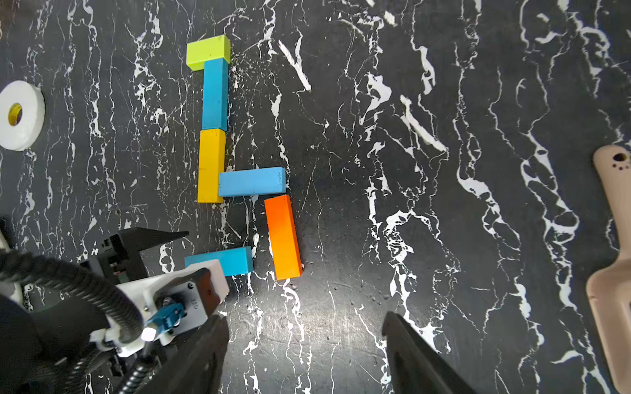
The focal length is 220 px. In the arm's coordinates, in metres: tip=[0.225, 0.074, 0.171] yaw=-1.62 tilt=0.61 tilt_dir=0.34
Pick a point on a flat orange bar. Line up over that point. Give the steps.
Flat orange bar: at (283, 237)
Where the gripper would land: (345, 262)
Error right in the image ≈ -0.069 m
Error up in the image ≈ 0.026 m
Image right, in the arm's axes = (cos(yaw), sin(yaw)) = (cos(-1.62), sin(-1.62)) = (-0.049, -0.999)
Image up, in the arm's axes = (-sin(yaw), cos(yaw)) = (0.999, -0.049)
Move = error right · image right + error up · image up = -0.069 · (-0.049, -0.999) + 0.026 · (0.999, -0.049) = (0.029, 0.068) m
Target = tip + move = (0.225, 0.074) + (0.029, 0.068) = (0.254, 0.142) m
Length of the move = √(0.029² + 0.068²) = 0.074 m
Lined up before moving (within 0.02 m)? 0.074 ≥ 0.02, so no
